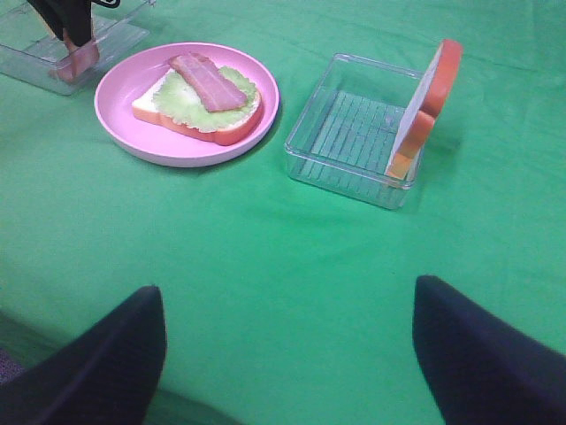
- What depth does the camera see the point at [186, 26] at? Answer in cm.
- Close to 65.7 cm.
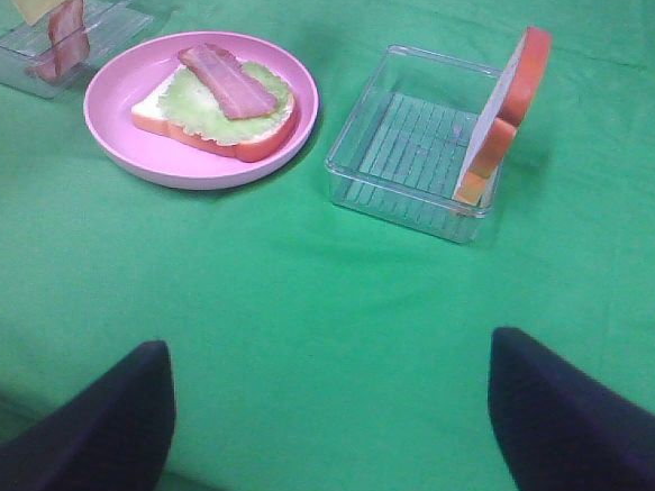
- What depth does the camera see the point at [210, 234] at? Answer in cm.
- Close to 44.2 cm.
